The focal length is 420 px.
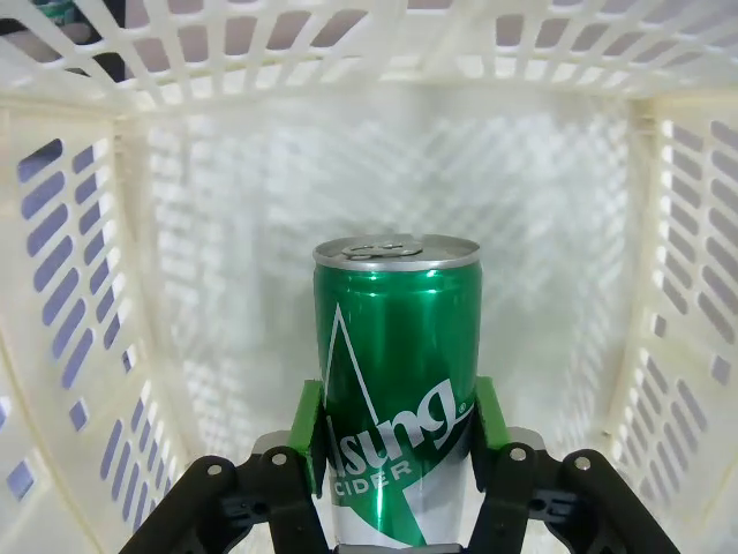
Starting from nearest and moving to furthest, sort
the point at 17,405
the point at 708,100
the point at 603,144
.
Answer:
the point at 17,405, the point at 708,100, the point at 603,144

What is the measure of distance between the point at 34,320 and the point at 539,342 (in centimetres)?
20.2

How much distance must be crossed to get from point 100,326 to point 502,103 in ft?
0.589

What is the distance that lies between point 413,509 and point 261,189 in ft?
0.425

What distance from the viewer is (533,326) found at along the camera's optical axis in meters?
0.183

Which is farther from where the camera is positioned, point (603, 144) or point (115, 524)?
point (603, 144)

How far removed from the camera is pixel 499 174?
16.2cm

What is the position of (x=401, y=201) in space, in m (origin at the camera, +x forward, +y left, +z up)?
(0.164, -0.014, 0.033)

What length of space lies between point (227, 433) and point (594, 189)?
0.689ft

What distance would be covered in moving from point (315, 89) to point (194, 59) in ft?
0.188

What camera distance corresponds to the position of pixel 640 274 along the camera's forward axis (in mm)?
172

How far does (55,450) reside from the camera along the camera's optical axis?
97mm

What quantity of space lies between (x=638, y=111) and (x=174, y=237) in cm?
21.5

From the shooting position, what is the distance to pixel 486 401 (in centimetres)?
12.6

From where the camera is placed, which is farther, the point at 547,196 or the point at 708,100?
the point at 547,196

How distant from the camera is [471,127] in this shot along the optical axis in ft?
0.511

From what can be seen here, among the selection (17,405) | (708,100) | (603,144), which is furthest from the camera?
(603,144)

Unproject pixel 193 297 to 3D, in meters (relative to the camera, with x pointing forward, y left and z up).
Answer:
(0.173, 0.077, -0.006)

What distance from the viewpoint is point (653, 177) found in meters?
0.156

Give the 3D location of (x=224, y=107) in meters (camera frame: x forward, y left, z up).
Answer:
(0.151, 0.057, 0.071)

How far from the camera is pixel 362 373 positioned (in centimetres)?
11.3

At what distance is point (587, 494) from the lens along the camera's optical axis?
81 millimetres

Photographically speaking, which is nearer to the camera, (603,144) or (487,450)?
(487,450)
